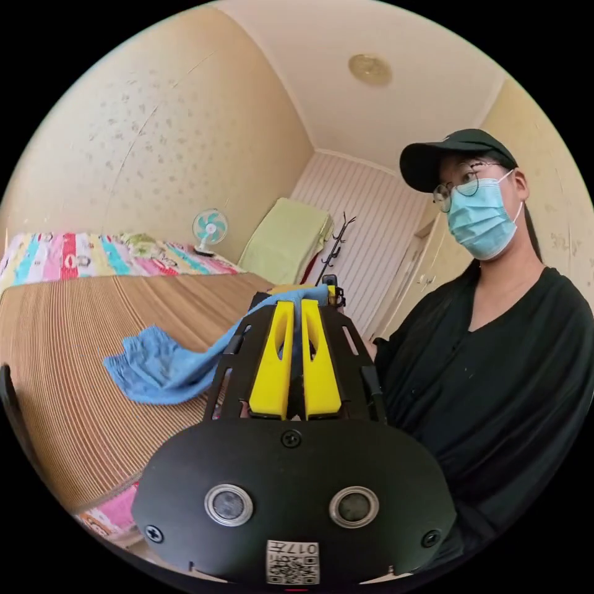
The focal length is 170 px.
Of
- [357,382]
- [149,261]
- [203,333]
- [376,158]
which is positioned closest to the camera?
[357,382]

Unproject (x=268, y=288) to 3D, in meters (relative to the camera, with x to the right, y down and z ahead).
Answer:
(-0.270, -0.139, 1.489)

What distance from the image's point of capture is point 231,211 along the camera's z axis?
200.6cm

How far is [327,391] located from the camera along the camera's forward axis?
6.7 centimetres

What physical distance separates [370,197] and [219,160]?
2497 mm

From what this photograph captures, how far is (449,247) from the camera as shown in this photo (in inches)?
42.61

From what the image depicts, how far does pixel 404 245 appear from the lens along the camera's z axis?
2.597m

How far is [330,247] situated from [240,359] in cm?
293.3

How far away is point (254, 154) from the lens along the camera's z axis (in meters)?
1.715

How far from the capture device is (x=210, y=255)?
1674 mm

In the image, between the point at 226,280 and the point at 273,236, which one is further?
the point at 273,236

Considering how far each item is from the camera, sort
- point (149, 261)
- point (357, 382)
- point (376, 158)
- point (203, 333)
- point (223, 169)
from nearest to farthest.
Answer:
1. point (357, 382)
2. point (203, 333)
3. point (149, 261)
4. point (223, 169)
5. point (376, 158)

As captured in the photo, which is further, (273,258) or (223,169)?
(273,258)

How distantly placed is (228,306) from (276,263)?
1.789m

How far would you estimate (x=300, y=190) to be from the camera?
9.521 ft

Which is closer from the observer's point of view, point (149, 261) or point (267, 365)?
point (267, 365)

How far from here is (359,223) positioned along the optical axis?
274.7 cm

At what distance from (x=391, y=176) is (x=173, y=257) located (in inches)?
143.56

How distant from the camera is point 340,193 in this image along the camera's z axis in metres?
2.767

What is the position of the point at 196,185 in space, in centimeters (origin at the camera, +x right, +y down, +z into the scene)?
(-105.5, -120.7, 136.5)

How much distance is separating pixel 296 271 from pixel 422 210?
254.7 centimetres

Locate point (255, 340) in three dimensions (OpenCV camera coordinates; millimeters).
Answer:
(-23, 19, 88)

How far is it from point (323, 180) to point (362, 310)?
2.511 m
